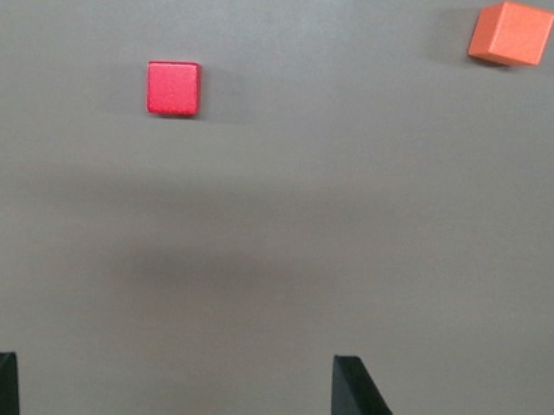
<question>From the camera's spot, on which side of the orange cube @ x=510, y=33 should I tell someone to look for the red block @ x=173, y=88, right or left?</question>
<answer>left</answer>
<question>If something were placed exactly halfway between the red block @ x=173, y=88 and the orange cube @ x=510, y=33, would it appear to the right of the red block @ x=173, y=88?</question>
<answer>yes</answer>
